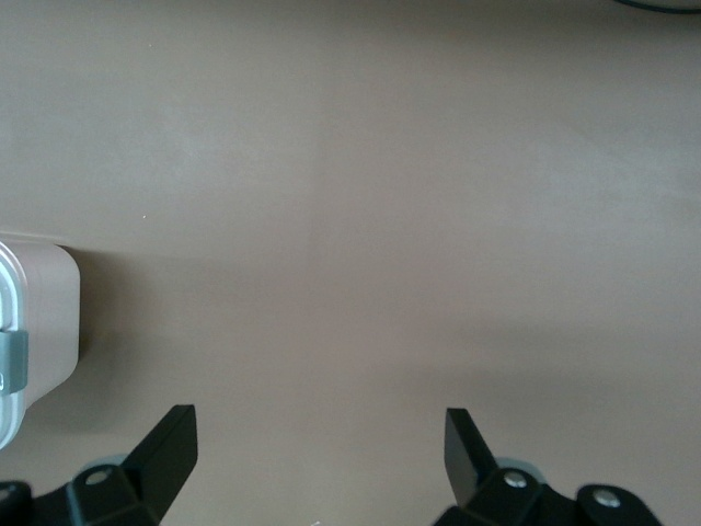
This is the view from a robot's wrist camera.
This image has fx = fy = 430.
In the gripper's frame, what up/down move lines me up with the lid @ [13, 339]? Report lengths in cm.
Go 4.4 cm down.
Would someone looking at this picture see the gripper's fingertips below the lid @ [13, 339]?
Yes.
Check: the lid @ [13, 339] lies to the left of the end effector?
yes
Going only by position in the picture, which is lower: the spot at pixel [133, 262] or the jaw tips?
The jaw tips are lower in the picture.
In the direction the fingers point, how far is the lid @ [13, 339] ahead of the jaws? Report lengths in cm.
About 25.4 cm along the axis.
